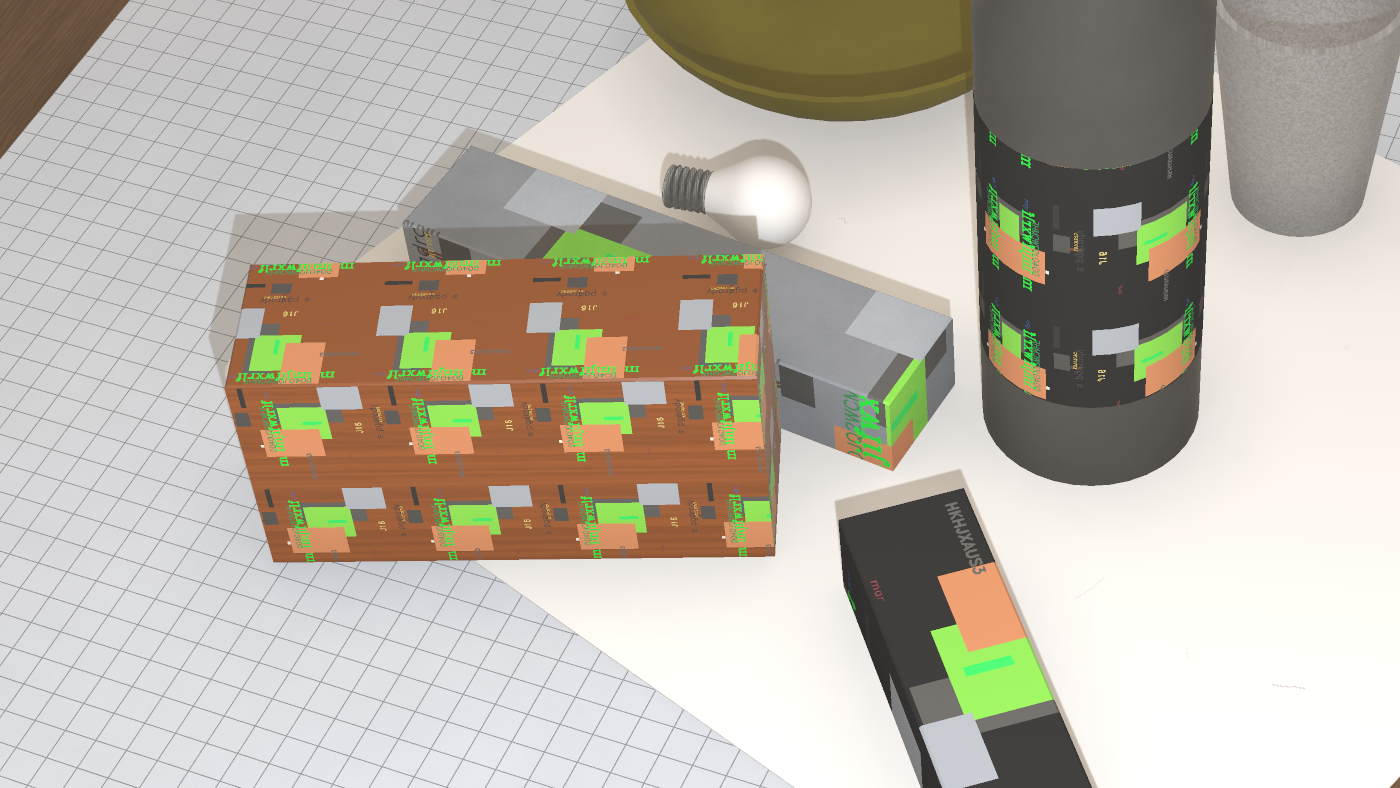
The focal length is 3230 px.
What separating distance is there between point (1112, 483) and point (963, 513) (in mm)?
75

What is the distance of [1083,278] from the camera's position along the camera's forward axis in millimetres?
1040

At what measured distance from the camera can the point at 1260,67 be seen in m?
1.123

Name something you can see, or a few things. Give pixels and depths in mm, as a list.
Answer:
- bulb (745, 198): 1182 mm

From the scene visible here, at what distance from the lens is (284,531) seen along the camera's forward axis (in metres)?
1.107

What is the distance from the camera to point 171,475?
1154 mm

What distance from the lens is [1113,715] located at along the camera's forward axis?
104.7 cm

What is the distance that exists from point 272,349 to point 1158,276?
291 millimetres

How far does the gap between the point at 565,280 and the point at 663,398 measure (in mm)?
58

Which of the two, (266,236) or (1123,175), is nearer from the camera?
(1123,175)

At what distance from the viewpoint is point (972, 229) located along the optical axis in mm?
1204

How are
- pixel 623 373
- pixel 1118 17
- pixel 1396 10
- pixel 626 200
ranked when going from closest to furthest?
1. pixel 1118 17
2. pixel 623 373
3. pixel 1396 10
4. pixel 626 200

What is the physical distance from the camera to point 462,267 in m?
1.083

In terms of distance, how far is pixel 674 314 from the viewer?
106.0 cm

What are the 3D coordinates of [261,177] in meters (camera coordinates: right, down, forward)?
(-0.171, -0.084, 1.257)

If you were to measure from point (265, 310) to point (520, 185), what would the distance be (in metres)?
0.145

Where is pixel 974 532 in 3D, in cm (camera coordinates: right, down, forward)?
(9.0, 4.5, 105.7)

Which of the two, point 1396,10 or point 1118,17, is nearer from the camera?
point 1118,17
